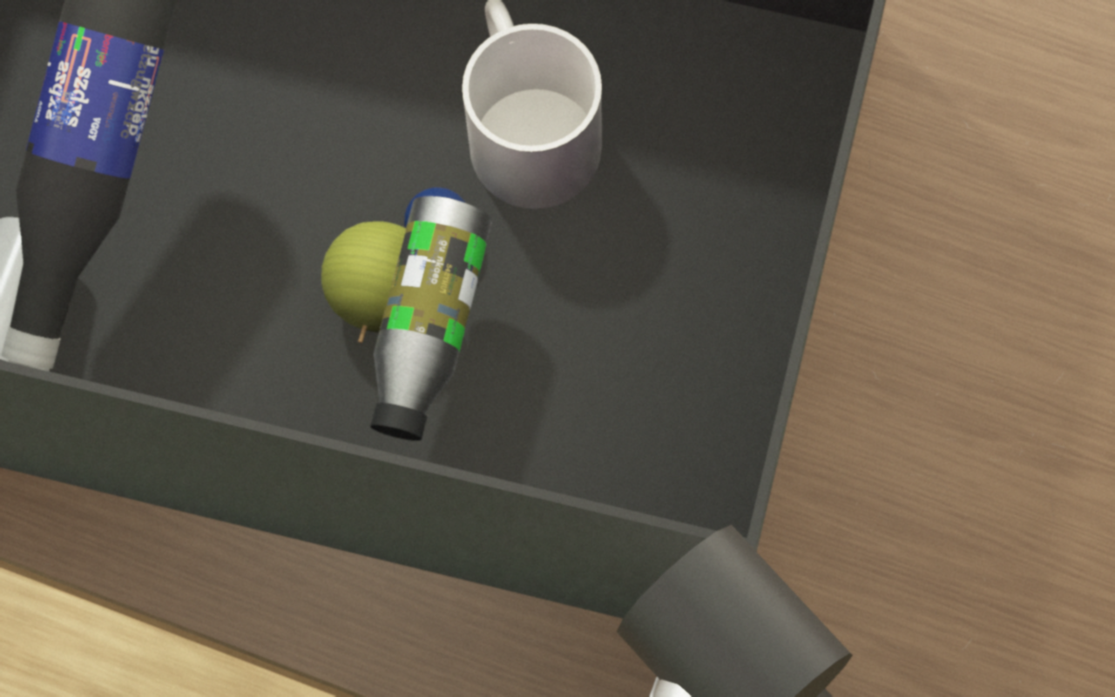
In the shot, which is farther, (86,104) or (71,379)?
(86,104)

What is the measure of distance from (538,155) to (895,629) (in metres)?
0.341

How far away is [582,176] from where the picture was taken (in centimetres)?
161.6

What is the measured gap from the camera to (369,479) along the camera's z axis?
1.399 meters

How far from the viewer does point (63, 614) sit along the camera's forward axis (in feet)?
8.229

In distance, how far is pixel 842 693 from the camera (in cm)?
153.7

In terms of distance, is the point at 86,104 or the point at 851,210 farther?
the point at 851,210

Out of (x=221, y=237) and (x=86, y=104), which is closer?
(x=86, y=104)

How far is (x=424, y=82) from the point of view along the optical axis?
1.661 meters

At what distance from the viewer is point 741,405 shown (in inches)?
62.62

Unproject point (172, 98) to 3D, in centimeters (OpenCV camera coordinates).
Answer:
(-23.7, -15.4, 166.1)

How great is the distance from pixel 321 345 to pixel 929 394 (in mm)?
362

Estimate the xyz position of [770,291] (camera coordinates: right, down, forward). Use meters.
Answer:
(0.127, -0.034, 1.613)

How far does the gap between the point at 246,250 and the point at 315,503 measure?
216 mm

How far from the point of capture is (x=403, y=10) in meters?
1.677

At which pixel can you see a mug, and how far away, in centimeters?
(532,109), 165.0 centimeters

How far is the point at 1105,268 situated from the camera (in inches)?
63.67

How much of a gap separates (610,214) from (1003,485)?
285 millimetres
